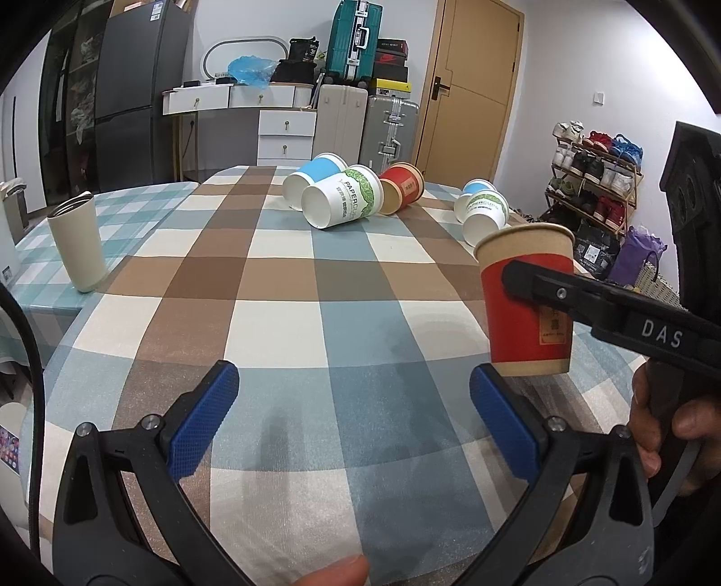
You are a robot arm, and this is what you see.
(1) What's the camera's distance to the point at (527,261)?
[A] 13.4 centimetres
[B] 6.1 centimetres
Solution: A
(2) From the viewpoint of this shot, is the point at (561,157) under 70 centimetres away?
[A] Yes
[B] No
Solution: B
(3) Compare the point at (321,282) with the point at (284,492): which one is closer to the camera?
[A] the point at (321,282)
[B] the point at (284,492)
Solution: B
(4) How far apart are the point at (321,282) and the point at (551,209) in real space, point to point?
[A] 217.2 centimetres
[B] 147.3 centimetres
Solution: A
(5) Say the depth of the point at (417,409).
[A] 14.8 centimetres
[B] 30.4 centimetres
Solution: A
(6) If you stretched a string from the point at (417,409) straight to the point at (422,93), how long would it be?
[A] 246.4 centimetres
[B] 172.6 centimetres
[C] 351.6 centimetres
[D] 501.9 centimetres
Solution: A
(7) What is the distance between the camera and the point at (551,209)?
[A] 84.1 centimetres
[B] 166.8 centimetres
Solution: B
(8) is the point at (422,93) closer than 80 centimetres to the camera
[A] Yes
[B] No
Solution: B
